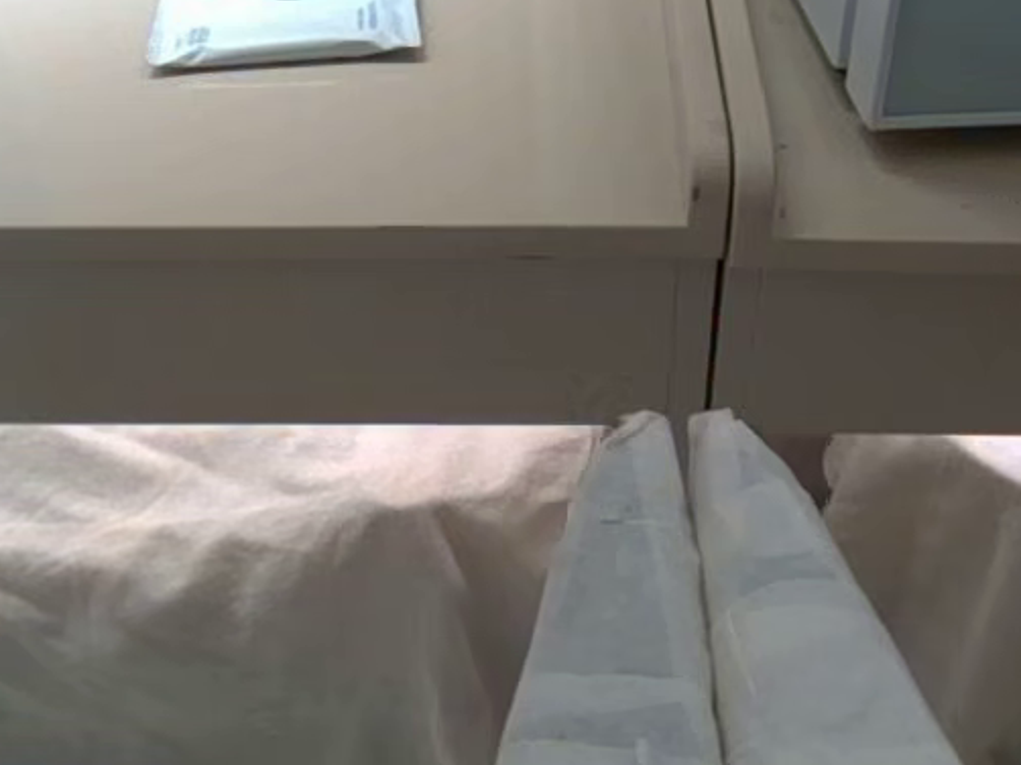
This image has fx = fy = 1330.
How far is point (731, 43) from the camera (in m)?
0.551
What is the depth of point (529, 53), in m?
0.597
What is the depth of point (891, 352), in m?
0.533
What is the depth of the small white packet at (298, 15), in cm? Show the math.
Actual size: about 12.4 cm
Opposite edges: (150, 27), (418, 6)
Apparent size = sqrt((418 - 150)^2 + (27 - 6)^2) = 269 px
Distance = focal length * actual size / apparent size = 1330 * 12.4 / 269 = 61.3 cm
